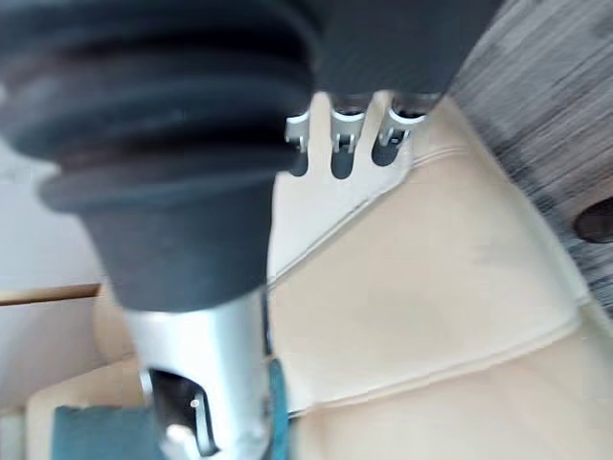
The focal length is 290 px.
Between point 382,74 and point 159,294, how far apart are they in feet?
0.256

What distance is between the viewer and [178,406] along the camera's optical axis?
0.219 ft

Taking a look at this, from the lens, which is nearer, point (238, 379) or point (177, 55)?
point (177, 55)

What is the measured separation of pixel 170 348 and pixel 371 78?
8.5 cm

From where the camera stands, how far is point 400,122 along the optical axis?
131 millimetres

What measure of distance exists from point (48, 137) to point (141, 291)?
33 mm

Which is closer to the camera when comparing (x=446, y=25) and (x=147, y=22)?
(x=147, y=22)

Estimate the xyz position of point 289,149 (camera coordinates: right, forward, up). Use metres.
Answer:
(-0.002, 0.062, 0.020)

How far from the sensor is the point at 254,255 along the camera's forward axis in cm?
6.5

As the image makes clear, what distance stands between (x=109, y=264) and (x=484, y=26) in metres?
0.098

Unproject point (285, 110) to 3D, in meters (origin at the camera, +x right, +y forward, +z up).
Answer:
(-0.003, 0.059, 0.026)

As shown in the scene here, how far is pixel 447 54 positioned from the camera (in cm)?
7.3

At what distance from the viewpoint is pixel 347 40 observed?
63 mm

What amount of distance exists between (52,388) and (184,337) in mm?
1036

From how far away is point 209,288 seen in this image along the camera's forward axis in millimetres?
62

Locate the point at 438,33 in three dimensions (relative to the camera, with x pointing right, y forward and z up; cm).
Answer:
(3.2, 6.6, 4.8)

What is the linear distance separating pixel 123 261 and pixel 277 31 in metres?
0.053

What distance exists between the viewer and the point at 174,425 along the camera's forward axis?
6.7 cm

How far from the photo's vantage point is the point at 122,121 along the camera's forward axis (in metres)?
0.046

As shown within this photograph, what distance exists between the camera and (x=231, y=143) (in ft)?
0.167
